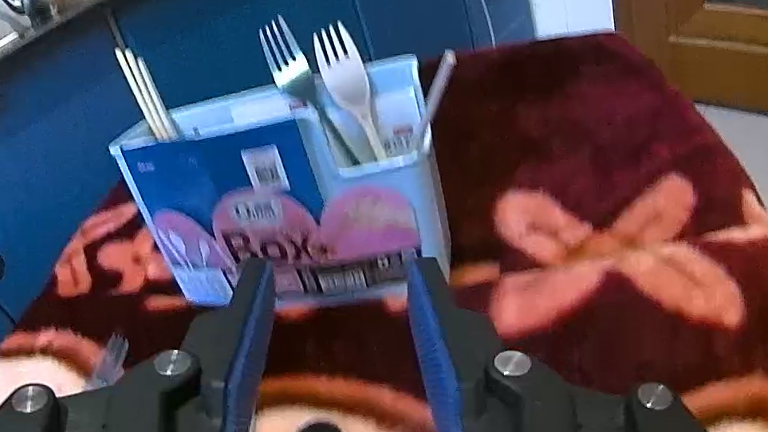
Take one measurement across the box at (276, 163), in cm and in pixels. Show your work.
True size: about 13.5 cm
Edge pixels: (259, 88), (307, 302)
Apparent size = sqrt((307 - 259)^2 + (302 - 88)^2) = 219 px
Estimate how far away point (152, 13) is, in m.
0.688
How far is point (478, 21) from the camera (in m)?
1.286
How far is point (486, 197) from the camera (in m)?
0.321
